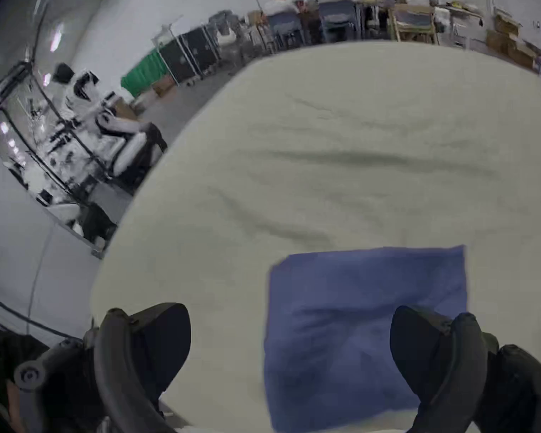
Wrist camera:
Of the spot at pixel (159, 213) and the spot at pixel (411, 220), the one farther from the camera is the spot at pixel (159, 213).
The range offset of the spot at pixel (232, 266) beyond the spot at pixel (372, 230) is 55 millimetres.
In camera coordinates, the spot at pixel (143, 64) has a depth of 5275 millimetres.
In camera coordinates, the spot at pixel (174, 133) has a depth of 2281 millimetres.
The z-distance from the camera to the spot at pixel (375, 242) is 227 millimetres.
